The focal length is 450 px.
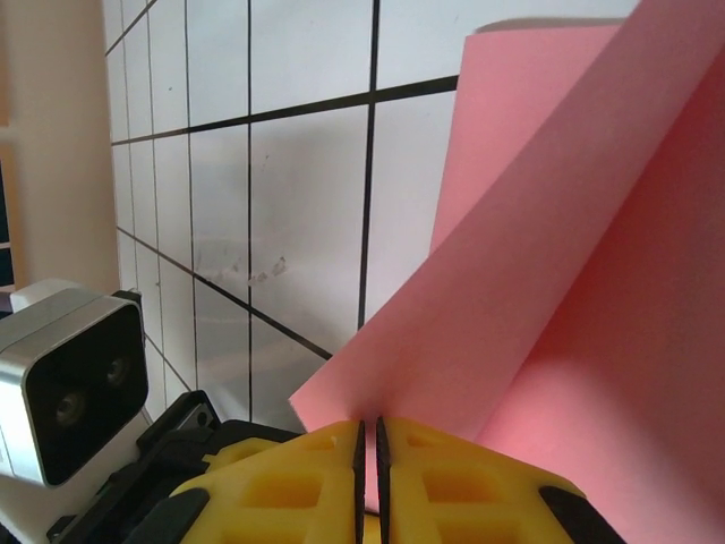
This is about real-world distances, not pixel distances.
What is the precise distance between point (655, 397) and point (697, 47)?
0.213 feet

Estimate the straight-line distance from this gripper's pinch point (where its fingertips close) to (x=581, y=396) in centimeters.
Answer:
4.9

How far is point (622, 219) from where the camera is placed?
91 mm

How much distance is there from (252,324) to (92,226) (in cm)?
44.8

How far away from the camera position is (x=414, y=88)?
0.135 meters

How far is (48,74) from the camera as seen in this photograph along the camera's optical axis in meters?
0.524

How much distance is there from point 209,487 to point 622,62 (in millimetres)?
95

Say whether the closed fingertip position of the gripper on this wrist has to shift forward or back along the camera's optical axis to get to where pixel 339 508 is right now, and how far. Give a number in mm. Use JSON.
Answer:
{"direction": "back", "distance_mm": 34}

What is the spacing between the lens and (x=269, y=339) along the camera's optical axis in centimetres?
23.3

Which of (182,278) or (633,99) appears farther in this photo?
(182,278)

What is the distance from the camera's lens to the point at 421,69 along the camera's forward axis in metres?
0.131

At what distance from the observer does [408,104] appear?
5.40 inches

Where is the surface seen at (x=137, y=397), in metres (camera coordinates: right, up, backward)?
(-0.077, -0.041, -0.152)

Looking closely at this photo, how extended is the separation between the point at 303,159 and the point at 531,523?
0.163 metres

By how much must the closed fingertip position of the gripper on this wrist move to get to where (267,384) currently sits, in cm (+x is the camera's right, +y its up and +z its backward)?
(-5.3, -2.3, -14.7)

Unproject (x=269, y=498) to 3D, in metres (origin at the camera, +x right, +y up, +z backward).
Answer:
(-0.015, -0.035, -0.071)

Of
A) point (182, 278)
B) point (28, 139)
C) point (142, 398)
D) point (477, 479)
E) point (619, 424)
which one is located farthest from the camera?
point (28, 139)

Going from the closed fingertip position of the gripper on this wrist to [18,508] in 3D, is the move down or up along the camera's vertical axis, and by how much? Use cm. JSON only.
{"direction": "down", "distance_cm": 3.6}

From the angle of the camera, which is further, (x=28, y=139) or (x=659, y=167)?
(x=28, y=139)

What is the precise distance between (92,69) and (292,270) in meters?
0.518

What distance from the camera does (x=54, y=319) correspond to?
125mm

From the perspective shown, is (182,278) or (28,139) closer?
(182,278)

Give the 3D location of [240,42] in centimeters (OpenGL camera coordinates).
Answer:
(-6.2, 12.0, -22.7)

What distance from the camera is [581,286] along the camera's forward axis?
99 millimetres

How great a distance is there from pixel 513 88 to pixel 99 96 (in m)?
0.602

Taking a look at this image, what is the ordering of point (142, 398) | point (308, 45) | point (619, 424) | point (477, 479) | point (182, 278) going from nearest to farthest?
point (477, 479), point (619, 424), point (142, 398), point (308, 45), point (182, 278)

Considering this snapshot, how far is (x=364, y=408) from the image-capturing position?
9.5 centimetres
